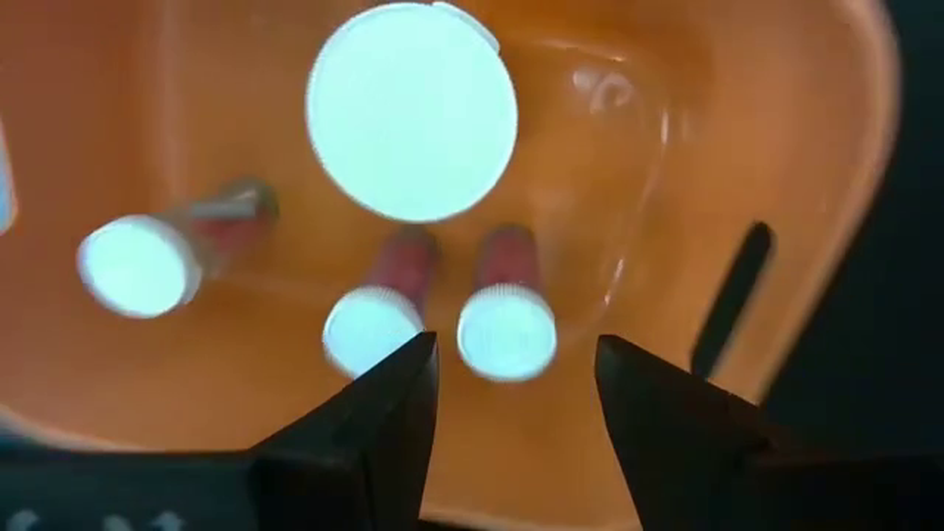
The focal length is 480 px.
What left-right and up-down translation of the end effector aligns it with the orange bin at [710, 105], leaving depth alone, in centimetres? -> Right 6.3 cm, then up 5.3 cm
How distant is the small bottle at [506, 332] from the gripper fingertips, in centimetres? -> 2.6 cm
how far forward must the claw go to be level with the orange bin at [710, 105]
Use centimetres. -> 6.0 cm
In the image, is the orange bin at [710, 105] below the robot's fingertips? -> No
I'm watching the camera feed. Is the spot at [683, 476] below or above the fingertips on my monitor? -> Below
